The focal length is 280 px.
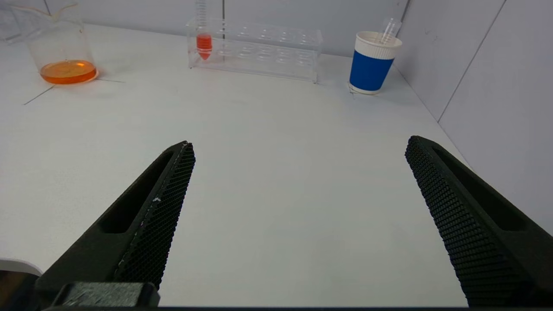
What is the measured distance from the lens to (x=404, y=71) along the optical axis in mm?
597

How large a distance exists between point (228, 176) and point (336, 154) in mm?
140

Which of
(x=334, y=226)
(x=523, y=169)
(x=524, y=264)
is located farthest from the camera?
(x=523, y=169)

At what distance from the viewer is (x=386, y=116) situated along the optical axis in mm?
449

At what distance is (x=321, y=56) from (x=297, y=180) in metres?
0.419

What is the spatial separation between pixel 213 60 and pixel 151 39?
0.195 metres

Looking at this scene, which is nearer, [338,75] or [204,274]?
[204,274]

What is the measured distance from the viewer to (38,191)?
0.260 metres

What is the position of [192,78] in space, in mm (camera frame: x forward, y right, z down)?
(478, -147, -137)

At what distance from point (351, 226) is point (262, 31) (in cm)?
53.2

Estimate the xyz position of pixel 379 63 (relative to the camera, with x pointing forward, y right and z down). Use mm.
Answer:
(463, 166, -158)

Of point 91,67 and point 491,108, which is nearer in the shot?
point 491,108

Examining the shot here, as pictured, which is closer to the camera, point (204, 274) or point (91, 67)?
point (204, 274)

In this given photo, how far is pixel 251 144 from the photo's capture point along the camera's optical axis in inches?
13.87

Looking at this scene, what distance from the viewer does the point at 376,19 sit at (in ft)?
2.052

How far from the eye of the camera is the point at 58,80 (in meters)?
0.409

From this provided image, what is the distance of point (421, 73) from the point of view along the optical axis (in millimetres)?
524

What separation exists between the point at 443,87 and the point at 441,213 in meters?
0.430

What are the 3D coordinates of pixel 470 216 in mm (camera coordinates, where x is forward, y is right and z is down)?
(83, 57, 17)

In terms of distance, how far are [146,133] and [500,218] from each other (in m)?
0.352

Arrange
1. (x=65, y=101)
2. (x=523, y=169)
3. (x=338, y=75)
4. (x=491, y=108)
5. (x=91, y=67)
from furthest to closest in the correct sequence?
(x=338, y=75) > (x=91, y=67) > (x=65, y=101) > (x=491, y=108) > (x=523, y=169)

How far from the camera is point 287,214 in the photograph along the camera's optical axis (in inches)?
10.68

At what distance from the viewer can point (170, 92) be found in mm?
434
